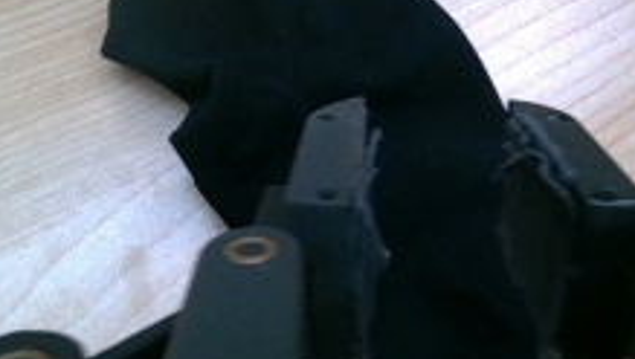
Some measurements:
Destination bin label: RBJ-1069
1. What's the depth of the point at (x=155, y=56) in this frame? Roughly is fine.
Approximately 17 cm.
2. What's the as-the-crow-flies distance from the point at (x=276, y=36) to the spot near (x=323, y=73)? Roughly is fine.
Approximately 2 cm.
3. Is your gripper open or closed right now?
Your gripper is open, with a clear gap between its two jaws.
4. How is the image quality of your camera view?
Slightly blurry and low resolution
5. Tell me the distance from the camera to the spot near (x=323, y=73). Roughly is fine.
Approximately 17 cm.
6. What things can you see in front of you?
You can see a piece of black fabric on a light wood-grain surface, along with the dark jaws of your own gripper.
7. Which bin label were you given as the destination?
The destination bin label is RBJ-1069.
